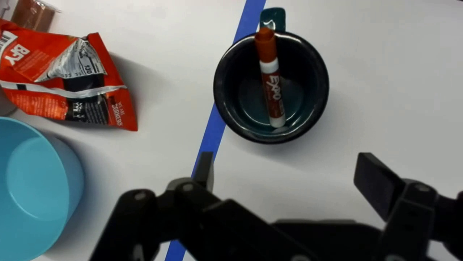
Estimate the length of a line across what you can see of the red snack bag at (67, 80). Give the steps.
Actual size ≈ 10.0 cm
Opposite edges: (62, 120), (74, 36)
Size in pixels = √((74 - 62)² + (120 - 36)²) = 85 px
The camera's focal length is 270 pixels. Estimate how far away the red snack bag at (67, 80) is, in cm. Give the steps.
Depth = focal length × actual size / size in pixels = 270 × 10.0 / 85 = 31.8 cm
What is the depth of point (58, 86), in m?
0.296
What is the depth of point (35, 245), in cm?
33.8
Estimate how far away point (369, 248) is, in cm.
8.4
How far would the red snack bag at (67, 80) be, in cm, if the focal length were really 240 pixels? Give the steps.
Depth = focal length × actual size / size in pixels = 240 × 10.0 / 85 = 28.2 cm
